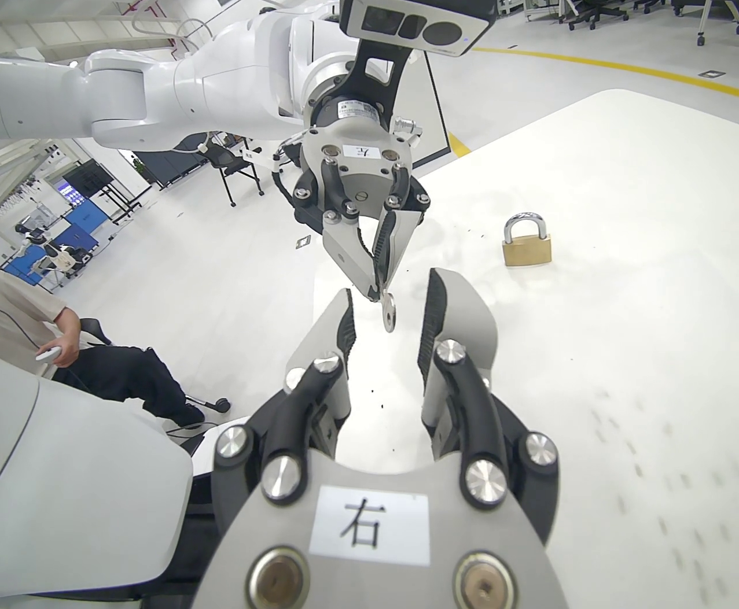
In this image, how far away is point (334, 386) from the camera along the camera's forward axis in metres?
0.085

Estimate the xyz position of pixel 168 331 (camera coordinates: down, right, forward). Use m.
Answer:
(0.237, -1.702, 2.340)

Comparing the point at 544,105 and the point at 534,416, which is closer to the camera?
the point at 534,416

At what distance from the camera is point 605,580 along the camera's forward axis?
13.2cm

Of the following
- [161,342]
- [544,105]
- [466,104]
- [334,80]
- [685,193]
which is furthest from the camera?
[466,104]

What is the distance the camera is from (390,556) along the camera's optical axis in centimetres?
4.8

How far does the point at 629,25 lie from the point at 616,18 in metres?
0.393

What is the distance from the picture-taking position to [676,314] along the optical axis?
189 millimetres

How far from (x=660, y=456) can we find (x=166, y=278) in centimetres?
390.6

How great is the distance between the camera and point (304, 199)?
158mm

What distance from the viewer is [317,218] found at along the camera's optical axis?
0.532 feet

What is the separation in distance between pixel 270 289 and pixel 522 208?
1.921 metres

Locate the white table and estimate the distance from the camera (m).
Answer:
(636,231), 0.243 m

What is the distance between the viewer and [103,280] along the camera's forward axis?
4059 millimetres

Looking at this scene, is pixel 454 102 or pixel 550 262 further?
pixel 454 102

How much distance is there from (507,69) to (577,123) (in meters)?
3.369

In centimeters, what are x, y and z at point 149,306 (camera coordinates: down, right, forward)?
(3.1, -229.5, 286.2)

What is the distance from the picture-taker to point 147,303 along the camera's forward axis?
290.9 centimetres
